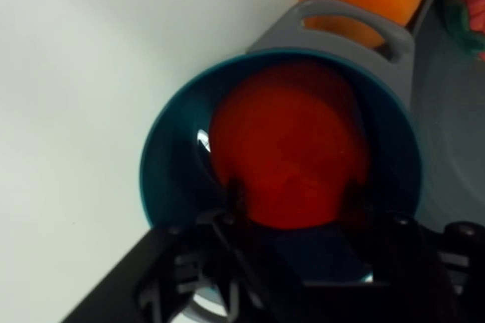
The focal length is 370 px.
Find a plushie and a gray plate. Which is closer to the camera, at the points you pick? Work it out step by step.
Plushie: at (288, 145), depth ~ 15.2 cm
Gray plate: at (477, 99), depth ~ 20.3 cm
Compare the depths: 15.2 < 20.3
Closer to the camera: plushie
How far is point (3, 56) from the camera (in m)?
0.218
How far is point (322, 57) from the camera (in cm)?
14.2
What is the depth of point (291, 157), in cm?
15.3
